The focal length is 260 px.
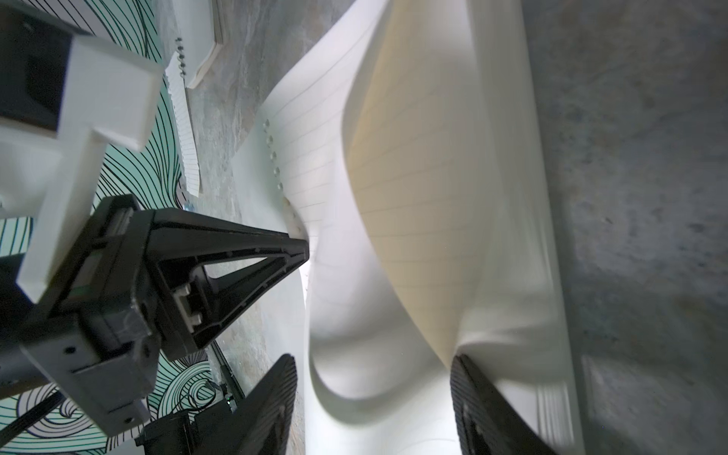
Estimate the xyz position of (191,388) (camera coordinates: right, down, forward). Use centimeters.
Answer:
(-47.4, 40.6, 68.0)

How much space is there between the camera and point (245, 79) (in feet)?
0.73

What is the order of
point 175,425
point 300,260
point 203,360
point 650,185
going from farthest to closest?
point 203,360 → point 175,425 → point 300,260 → point 650,185

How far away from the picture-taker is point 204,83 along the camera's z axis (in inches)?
12.49

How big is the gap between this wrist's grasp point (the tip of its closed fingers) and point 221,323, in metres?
0.10

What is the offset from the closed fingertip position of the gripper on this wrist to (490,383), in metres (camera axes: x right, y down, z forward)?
(0.036, -0.006, -0.018)

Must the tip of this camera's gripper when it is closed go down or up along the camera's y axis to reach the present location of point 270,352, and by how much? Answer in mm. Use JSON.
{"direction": "down", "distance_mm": 83}

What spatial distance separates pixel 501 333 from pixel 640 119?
0.219 ft

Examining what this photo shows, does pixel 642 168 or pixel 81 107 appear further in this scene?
pixel 81 107

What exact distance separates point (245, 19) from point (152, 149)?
0.51 meters

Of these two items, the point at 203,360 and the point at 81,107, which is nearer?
the point at 81,107

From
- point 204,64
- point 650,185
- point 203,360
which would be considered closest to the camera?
point 650,185

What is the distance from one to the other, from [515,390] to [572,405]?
0.052 ft

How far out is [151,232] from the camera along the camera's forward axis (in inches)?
5.14

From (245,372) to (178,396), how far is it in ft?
1.51

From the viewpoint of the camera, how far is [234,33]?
0.23 meters

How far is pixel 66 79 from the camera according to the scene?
89mm

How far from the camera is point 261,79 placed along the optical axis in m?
0.20

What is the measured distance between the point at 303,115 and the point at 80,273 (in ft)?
0.40

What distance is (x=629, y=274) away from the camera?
66 millimetres

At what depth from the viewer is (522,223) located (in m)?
0.08

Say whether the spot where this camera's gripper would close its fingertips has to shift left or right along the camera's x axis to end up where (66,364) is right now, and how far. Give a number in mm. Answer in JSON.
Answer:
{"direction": "left", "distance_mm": 110}

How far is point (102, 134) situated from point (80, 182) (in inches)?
0.83

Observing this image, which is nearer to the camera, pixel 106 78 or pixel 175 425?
pixel 106 78

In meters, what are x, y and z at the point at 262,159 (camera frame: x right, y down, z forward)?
(-0.091, -0.053, 0.218)

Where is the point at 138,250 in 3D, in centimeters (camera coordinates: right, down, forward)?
(-10.5, 1.1, 11.6)

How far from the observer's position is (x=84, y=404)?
0.328 ft
